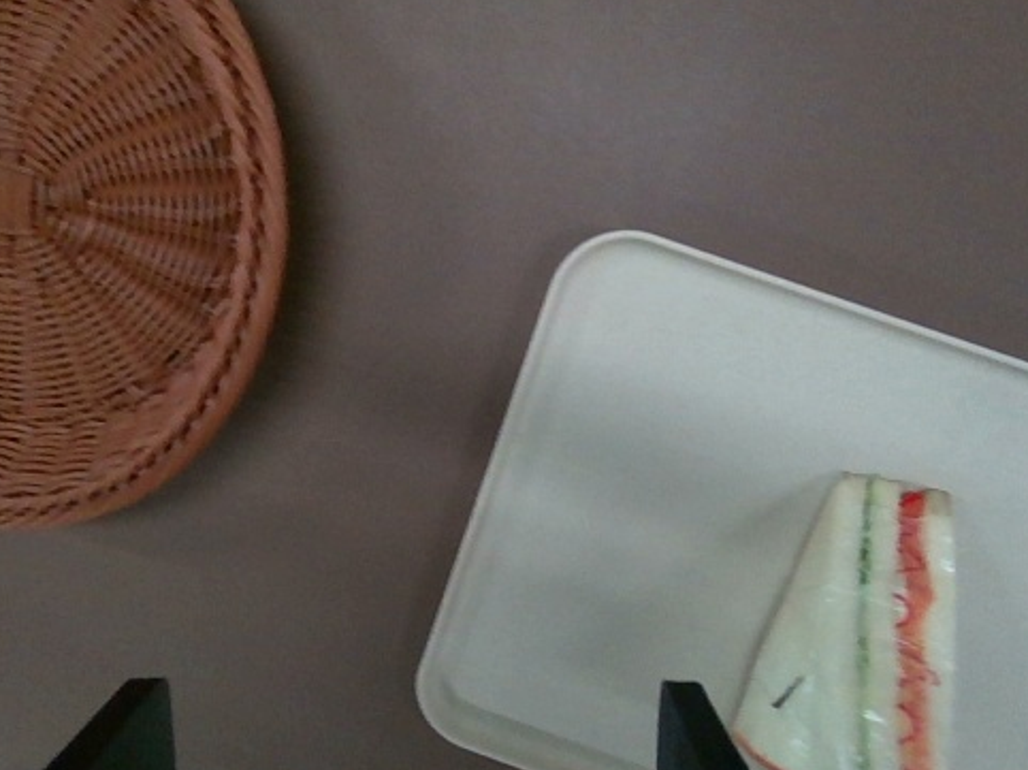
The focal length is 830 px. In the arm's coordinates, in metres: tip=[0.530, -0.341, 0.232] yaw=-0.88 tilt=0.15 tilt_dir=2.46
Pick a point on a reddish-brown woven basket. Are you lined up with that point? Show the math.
Reddish-brown woven basket: at (11, 203)
Going straight down, the gripper lands at: (527, 441)
Error right in the image ≈ -0.242 m
Error up in the image ≈ 0.113 m
Image right, in the arm's axes = (cos(yaw), sin(yaw)) = (cos(-0.88), sin(-0.88)) = (0.637, -0.771)
Image up, in the arm's axes = (-sin(yaw), cos(yaw)) = (0.771, 0.637)
Move = error right × image right + error up × image up = -0.242 × (0.637, -0.771) + 0.113 × (0.771, 0.637) = (-0.067, 0.259) m
New position = tip + move = (0.530, -0.341) + (-0.067, 0.259) = (0.463, -0.082) m
Length of the move = √((-0.067)² + 0.259²) = 0.268 m
Lined up (within 0.02 m)? 0.268 ≥ 0.02, so no
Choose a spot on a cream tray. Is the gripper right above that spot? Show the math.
Cream tray: at (694, 414)
Going straight down, the gripper lands at: (527, 441)
Error right in the image ≈ 0.075 m
Error up in the image ≈ 0.014 m
Image right, in the arm's axes = (cos(yaw), sin(yaw)) = (cos(-0.88), sin(-0.88)) = (0.637, -0.771)
Image up, in the arm's axes = (-sin(yaw), cos(yaw)) = (0.771, 0.637)
Move = error right × image right + error up × image up = 0.075 × (0.637, -0.771) + 0.014 × (0.771, 0.637) = (0.059, -0.049) m
New position = tip + move = (0.530, -0.341) + (0.059, -0.049) = (0.589, -0.390) m
Length of the move = √(0.059² + (-0.049)²) = 0.077 m
Lined up (within 0.02 m)? 0.077 ≥ 0.02, so no
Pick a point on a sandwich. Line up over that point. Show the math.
Sandwich: at (873, 655)
Going straight down, the gripper lands at: (527, 441)
Error right in the image ≈ 0.153 m
Error up in the image ≈ -0.088 m
Image right, in the arm's axes = (cos(yaw), sin(yaw)) = (cos(-0.88), sin(-0.88)) = (0.637, -0.771)
Image up, in the arm's axes = (-sin(yaw), cos(yaw)) = (0.771, 0.637)
Move = error right × image right + error up × image up = 0.153 × (0.637, -0.771) + (-0.088) × (0.771, 0.637) = (0.030, -0.174) m
New position = tip + move = (0.530, -0.341) + (0.030, -0.174) = (0.560, -0.515) m
Length of the move = √(0.030² + (-0.174)²) = 0.177 m
Already lined up (within 0.02 m)? 0.177 ≥ 0.02, so no
